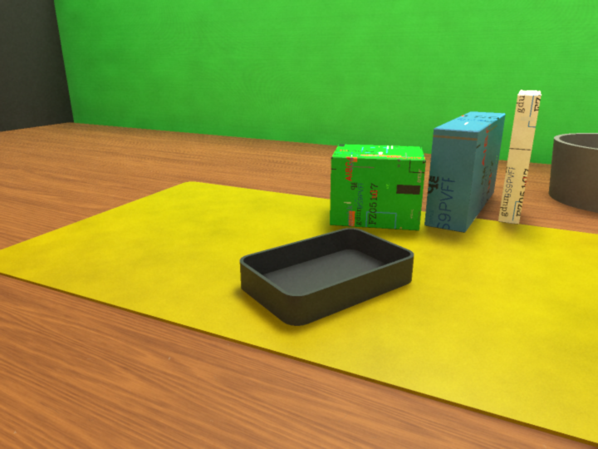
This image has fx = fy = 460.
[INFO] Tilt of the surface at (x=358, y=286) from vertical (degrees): 0
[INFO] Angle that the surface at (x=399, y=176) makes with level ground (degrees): 90
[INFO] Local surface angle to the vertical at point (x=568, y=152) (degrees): 4
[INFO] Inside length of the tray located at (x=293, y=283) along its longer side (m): 0.10
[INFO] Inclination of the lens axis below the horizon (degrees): 20
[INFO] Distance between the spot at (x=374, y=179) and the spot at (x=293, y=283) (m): 0.14
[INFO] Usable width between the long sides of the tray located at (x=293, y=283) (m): 0.06
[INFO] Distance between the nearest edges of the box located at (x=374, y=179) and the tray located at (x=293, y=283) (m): 0.05
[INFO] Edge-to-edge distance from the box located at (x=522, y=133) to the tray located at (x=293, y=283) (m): 0.15
